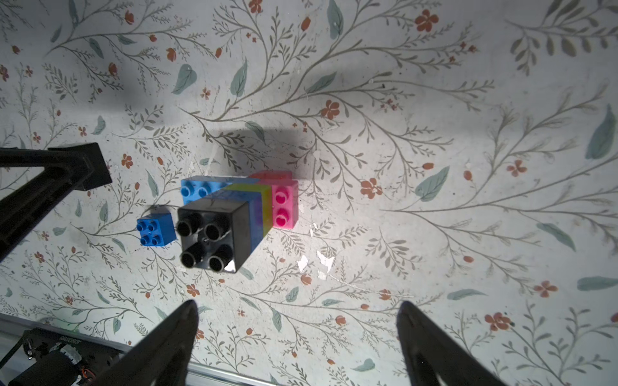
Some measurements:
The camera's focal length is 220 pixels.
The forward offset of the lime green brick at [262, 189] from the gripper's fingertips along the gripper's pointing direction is 3 in.
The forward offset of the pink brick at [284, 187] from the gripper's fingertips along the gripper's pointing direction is 3 in.
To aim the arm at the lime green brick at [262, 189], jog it 1 in to the left and 1 in up.
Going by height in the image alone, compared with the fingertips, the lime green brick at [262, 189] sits higher.
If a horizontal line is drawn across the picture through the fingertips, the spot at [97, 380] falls below it.
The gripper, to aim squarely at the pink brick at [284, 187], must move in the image up.
